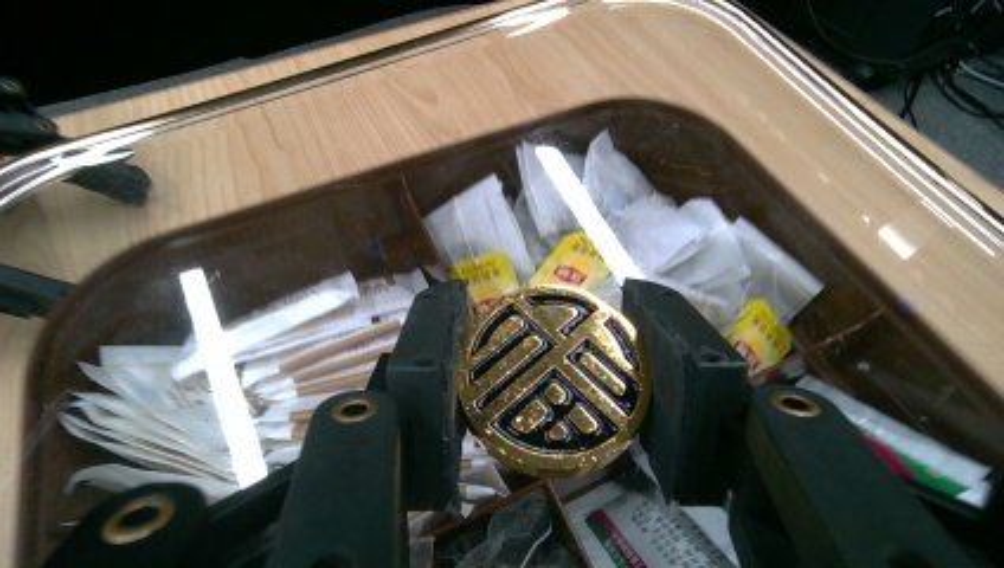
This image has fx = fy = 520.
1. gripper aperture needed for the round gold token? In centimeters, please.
3.1 centimetres.
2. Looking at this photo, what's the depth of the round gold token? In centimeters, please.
8.6 centimetres.
